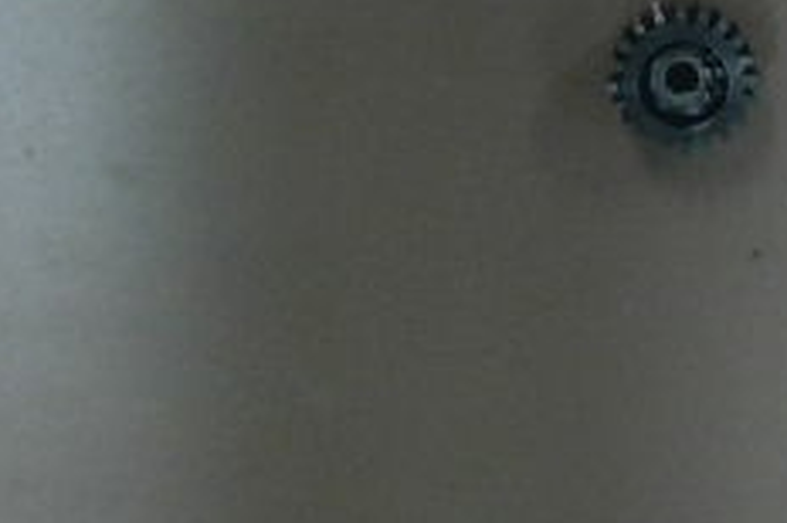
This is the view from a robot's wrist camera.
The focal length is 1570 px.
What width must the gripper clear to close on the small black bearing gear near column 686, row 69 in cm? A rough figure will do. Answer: 2
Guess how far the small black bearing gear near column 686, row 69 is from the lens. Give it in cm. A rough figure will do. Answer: 23
